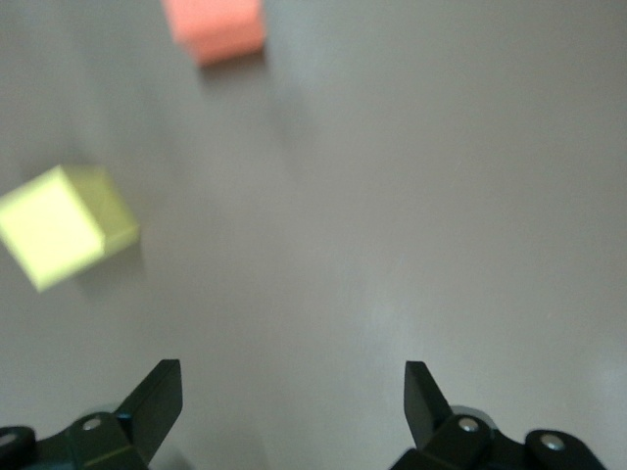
If this picture were projected onto a translucent screen, which side would the orange block at pixel (217, 29) be on for someone watching from behind it: left or right?
Answer:
Right
If you walked around to the far side and faced the camera, would the orange block at pixel (217, 29) be on your left or right relative to the yellow block at pixel (66, 220)?
Answer:
Left
If a vertical line through the gripper splits the frame and I delete the piece lacking the yellow block at pixel (66, 220), is it the left or right piece that gets deleted?
Answer:
Right
